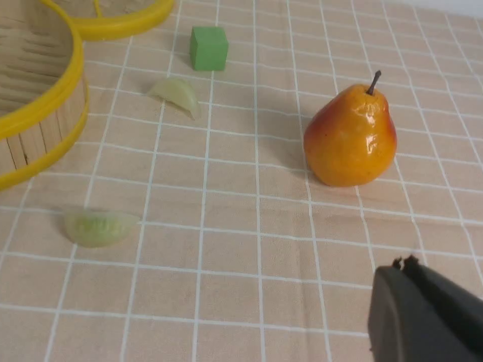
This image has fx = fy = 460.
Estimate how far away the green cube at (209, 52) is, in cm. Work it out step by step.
Real size ~ 4.7 cm
Endpoints: (209, 26), (209, 70)
Size in the image = 70 - 26 = 44 px
Distance = focal length * real size / size in the image = 460 * 4.7 / 44 = 49.1 cm
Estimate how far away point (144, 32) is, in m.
0.54
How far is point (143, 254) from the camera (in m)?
0.35
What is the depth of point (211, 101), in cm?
47.7
